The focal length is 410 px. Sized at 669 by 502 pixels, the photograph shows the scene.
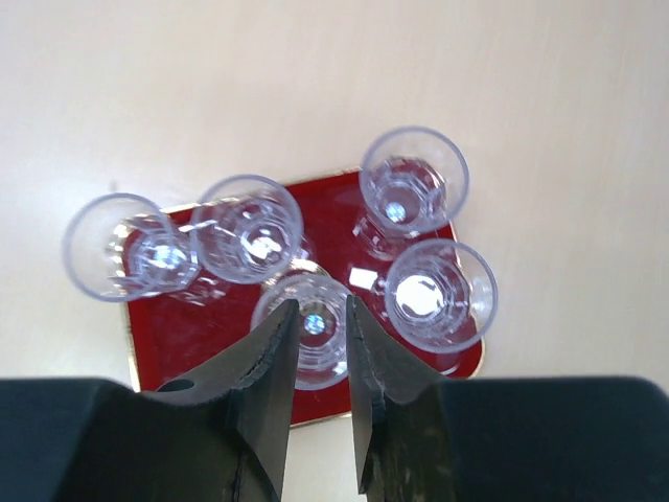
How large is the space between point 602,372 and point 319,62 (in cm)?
31.8

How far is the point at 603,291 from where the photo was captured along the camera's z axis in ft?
1.00

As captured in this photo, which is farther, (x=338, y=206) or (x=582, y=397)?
(x=338, y=206)

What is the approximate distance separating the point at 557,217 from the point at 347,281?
6.58 inches

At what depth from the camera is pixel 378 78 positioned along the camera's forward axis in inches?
12.86

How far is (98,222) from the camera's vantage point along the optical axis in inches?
10.59

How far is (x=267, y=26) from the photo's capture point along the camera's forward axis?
33.3cm

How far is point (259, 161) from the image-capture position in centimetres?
31.8

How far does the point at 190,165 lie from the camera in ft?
1.04

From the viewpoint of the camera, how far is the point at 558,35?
13.02 inches

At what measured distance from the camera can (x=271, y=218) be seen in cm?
30.0

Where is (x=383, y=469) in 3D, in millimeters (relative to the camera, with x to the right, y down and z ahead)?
(7, 34, 65)

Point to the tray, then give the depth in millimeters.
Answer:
[183,319], 300 millimeters

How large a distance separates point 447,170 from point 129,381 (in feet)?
0.88

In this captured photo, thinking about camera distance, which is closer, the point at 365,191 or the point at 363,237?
the point at 365,191

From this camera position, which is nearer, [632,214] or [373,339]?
[373,339]

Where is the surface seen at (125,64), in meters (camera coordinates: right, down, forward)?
(-0.170, -0.153, 0.329)

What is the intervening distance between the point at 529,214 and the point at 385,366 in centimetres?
27.0
